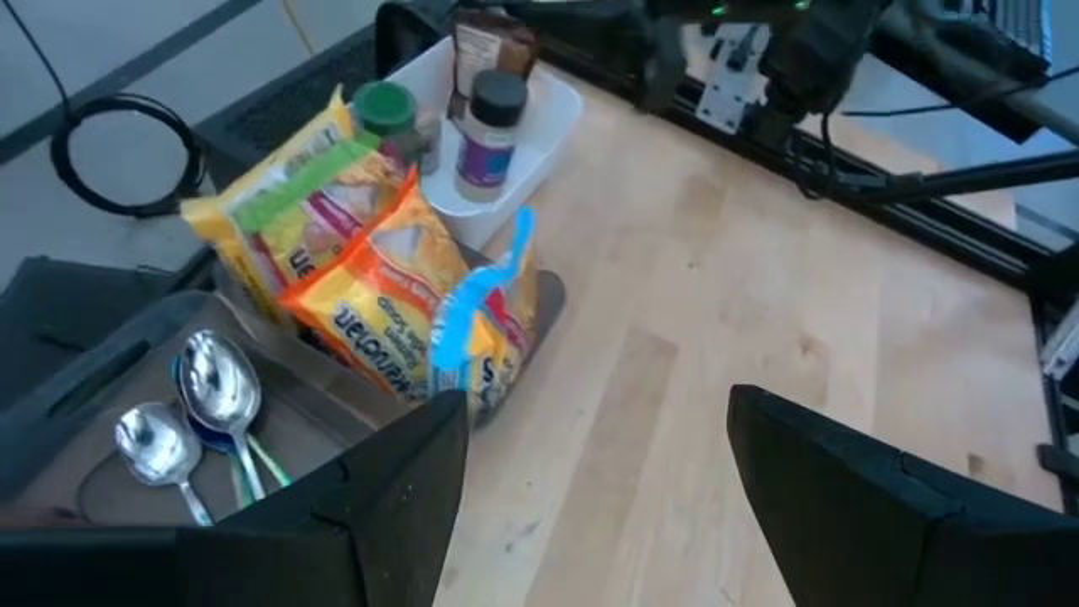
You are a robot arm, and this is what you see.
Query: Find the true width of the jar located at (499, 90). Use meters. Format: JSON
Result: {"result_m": 0.045}
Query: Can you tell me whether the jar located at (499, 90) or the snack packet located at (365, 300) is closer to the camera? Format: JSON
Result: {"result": "snack packet"}
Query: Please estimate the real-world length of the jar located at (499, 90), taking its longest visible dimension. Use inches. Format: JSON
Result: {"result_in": 4.3}
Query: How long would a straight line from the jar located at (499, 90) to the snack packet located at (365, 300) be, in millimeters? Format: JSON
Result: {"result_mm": 207}
